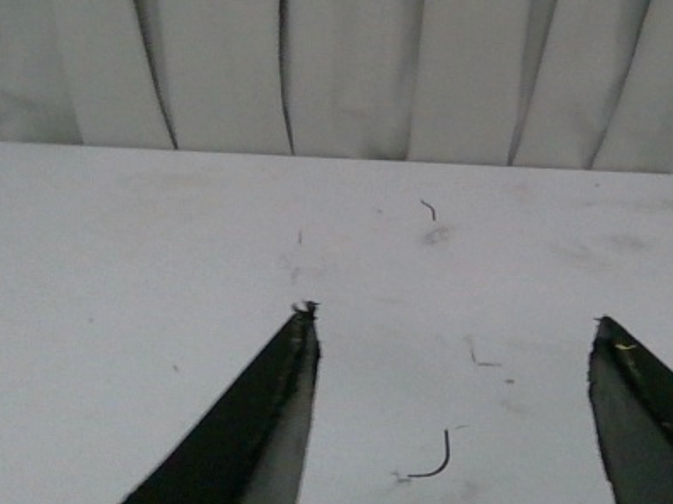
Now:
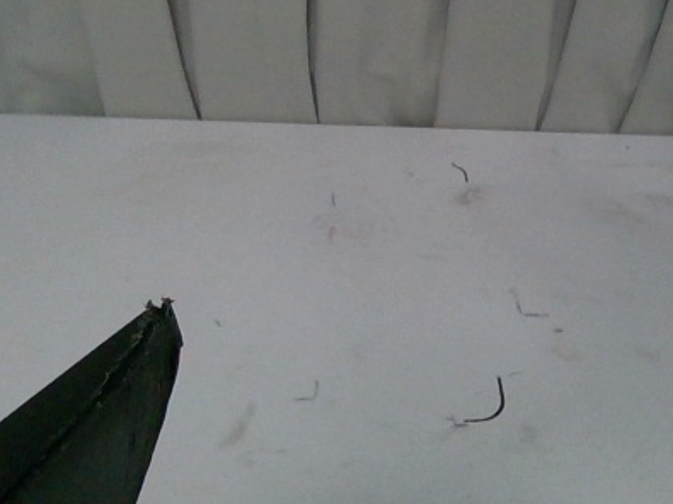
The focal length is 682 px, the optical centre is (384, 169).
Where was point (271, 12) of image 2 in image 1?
[244, 48]
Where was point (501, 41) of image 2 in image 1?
[472, 80]
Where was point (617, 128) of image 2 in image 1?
[589, 164]
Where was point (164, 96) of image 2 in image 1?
[139, 124]
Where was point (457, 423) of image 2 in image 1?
[401, 478]
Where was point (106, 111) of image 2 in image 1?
[83, 140]
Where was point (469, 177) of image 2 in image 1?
[437, 216]
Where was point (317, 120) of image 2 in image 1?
[291, 151]
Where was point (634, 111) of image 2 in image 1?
[605, 148]
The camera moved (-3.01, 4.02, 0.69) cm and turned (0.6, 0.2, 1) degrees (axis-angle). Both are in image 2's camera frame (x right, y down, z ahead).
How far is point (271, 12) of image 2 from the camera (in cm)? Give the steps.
Same point in image 1: (244, 48)
Lens distortion: small
Without the rotation = (244, 48) rotated by (-0.6, -0.2, -1) degrees = (240, 58)
Shift in y = 58 − 12 = 46 px
Pixels from centre = 58 − 169 = -111 px
Depth = (focal length × move down − pixels from centre × move ahead) ÷ shift = (682 × 4.02 − (-111) × 0.69) ÷ 46 = (2741.64 − (-76.59)) ÷ 46 = 2818.23 ÷ 46 = 61.3 cm
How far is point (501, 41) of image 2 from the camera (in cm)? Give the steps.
Same point in image 1: (472, 80)
Lens distortion: small
Without the rotation = (472, 80) rotated by (-0.6, -0.2, -1) degrees = (468, 86)
Shift in y = 86 − 41 = 45 px
Pixels from centre = 86 − 169 = -83 px
Depth = (focal length × move down − pixels from centre × move ahead) ÷ shift = (682 × 4.02 − (-83) × 0.69) ÷ 45 = (2741.64 − (-57.27)) ÷ 45 = 2798.91 ÷ 45 = 62.2 cm
